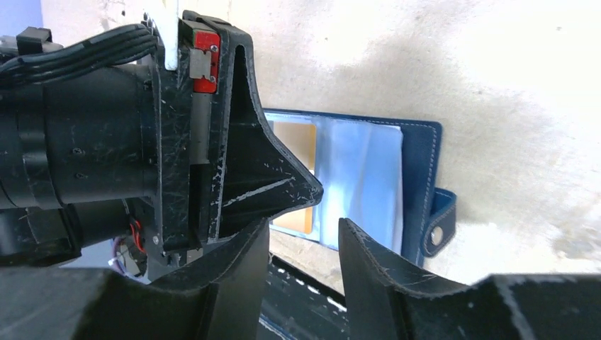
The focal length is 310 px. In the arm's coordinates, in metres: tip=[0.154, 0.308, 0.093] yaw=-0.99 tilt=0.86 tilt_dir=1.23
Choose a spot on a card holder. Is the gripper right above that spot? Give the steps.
Card holder: pixel (429, 201)
Where the gripper would land: (363, 199)
Offset right in the image ~ 0.041 m
Offset up in the image ~ 0.002 m
Image right, in the arm's axes = (cos(yaw), sin(yaw)) = (cos(-0.99), sin(-0.99)) = (0.549, -0.836)
Image up, in the arm's axes = (-sin(yaw), cos(yaw)) = (0.836, 0.549)
Move = offset right * image right + offset up * image up = 0.041 * (0.549, -0.836) + 0.002 * (0.836, 0.549) = (0.024, -0.033) m
New position = tip + move = (0.154, 0.308) + (0.024, -0.033) = (0.178, 0.275) m
Distance to move = sqrt(0.024**2 + (-0.033)**2) = 0.041 m
Lined up (within 0.02 m)? 0.041 >= 0.02, so no
